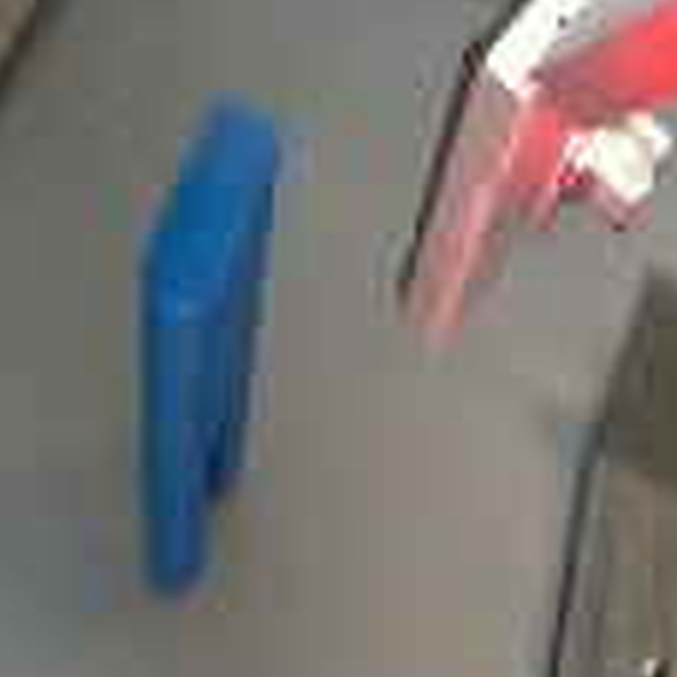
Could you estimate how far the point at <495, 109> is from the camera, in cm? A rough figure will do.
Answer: about 11 centimetres
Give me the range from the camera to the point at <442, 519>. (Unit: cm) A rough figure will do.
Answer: about 27 centimetres
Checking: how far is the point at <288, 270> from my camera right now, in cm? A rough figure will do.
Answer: about 29 centimetres
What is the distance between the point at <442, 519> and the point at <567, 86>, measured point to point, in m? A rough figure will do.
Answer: about 0.17 metres
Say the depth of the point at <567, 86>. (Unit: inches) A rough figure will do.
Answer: about 4 inches
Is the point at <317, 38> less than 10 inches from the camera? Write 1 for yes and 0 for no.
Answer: 0
